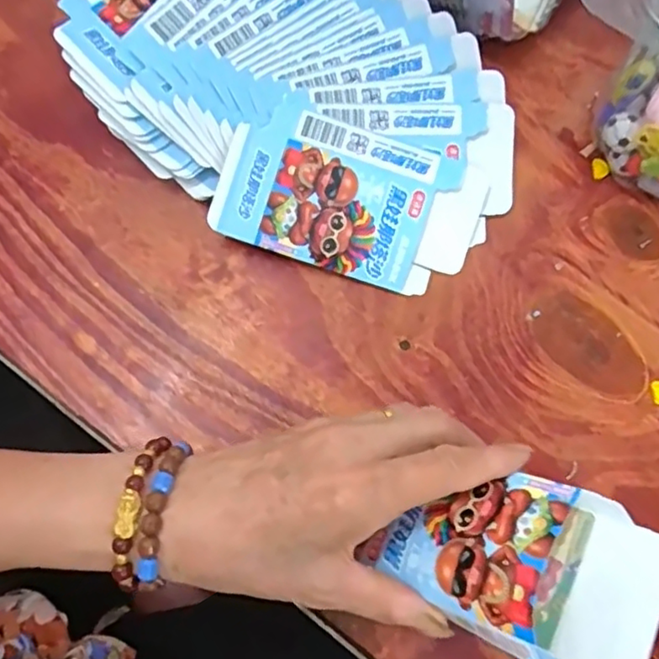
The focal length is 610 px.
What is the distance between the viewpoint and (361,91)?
359mm

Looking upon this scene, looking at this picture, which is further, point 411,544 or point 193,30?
point 193,30

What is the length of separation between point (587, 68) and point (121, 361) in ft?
1.147

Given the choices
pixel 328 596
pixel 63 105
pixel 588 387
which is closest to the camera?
pixel 328 596

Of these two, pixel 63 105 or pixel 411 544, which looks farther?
pixel 63 105

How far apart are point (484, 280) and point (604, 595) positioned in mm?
184

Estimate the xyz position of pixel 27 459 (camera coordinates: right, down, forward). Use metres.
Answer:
(-0.135, 0.058, 0.272)

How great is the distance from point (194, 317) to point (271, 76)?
14.8 cm

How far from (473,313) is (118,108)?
0.785 ft

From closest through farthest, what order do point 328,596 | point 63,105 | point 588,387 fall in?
point 328,596
point 588,387
point 63,105

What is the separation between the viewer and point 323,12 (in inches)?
14.39

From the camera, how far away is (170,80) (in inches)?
13.79

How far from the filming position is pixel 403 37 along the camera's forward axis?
0.363 meters

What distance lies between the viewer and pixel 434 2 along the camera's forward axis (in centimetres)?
38.5

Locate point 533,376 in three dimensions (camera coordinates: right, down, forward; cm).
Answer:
(11.6, 2.7, 34.8)

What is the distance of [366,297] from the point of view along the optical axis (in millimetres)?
363

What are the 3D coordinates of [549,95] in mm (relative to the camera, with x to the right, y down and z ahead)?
(143, -153, 399)

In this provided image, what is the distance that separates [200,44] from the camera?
353mm

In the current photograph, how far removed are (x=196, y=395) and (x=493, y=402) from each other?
0.168 metres

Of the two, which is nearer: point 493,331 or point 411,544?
point 411,544

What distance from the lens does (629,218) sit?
37.4 cm

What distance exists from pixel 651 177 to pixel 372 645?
306 mm

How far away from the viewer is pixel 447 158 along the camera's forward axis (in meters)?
0.360
